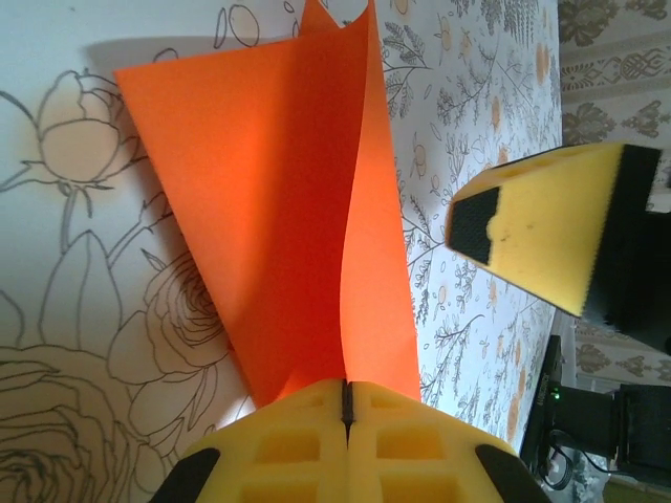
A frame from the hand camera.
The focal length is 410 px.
[INFO] farther target (the surface at 520,354, the surface at 172,95): The surface at 520,354.
[INFO] the surface at 28,124 depth from viewpoint: 2.4 in.
[INFO] depth of the surface at 36,19: 2.4 in.
[INFO] the surface at 301,256 vs the surface at 142,376 depth delta: 0.8 in.
[INFO] Euclidean distance the surface at 204,168 to the surface at 28,124: 1.1 in.
